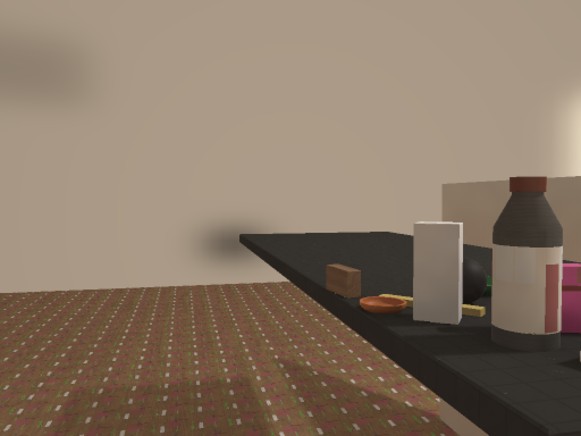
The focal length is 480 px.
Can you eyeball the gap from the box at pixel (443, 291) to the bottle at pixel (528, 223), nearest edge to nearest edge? 4.1 cm
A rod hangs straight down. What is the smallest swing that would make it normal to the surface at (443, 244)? 90 degrees
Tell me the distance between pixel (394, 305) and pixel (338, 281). 12.2 cm
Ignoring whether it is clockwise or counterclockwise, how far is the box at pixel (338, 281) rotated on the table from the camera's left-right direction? 70 degrees
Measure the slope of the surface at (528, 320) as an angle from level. 90 degrees
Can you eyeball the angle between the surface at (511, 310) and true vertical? 0 degrees
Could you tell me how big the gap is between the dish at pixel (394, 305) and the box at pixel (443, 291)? 1.5 cm
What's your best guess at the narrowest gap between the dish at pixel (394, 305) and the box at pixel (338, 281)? 4.2 cm
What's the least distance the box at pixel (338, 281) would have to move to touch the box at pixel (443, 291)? 10.3 cm
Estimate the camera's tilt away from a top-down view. 88 degrees
